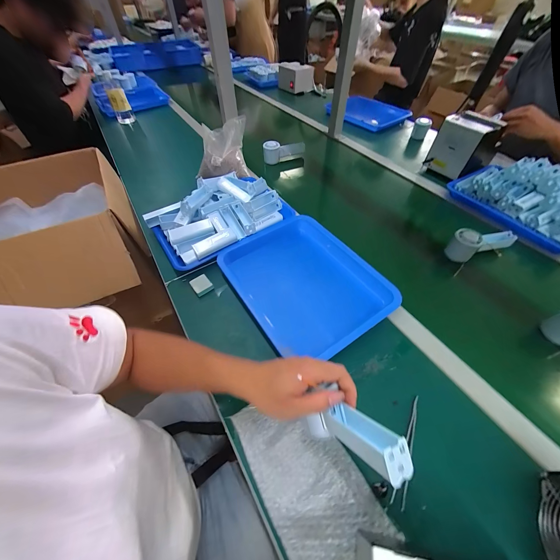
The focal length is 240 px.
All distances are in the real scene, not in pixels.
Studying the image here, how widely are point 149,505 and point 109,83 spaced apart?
2.056 metres

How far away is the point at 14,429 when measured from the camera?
0.181 m

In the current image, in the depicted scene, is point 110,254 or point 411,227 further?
point 411,227

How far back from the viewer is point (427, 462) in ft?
1.174

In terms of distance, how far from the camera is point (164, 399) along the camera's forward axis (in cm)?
55.9

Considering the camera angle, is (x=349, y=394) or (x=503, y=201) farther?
(x=503, y=201)

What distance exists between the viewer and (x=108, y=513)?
0.728 feet

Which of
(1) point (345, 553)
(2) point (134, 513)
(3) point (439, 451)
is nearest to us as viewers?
(2) point (134, 513)

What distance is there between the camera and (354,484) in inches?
12.79

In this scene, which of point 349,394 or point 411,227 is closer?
point 349,394

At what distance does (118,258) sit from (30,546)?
1.630 feet

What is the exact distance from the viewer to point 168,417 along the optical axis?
0.541m

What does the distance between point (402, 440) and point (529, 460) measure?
297 millimetres

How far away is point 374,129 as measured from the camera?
1111mm

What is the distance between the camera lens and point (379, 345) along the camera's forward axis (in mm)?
448

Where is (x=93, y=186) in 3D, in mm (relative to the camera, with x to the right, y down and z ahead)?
(-571, -287, 741)

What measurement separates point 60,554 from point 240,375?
18.8 centimetres

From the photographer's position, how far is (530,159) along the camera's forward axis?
0.685 metres

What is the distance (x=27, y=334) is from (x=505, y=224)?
0.952m

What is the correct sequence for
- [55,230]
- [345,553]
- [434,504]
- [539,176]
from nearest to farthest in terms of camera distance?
[345,553] → [434,504] → [55,230] → [539,176]

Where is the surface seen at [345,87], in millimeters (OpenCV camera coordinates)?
(245, -714, 899)

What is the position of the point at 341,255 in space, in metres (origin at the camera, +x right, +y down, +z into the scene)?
(0.142, -0.057, 0.564)

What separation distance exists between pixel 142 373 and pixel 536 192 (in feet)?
3.247
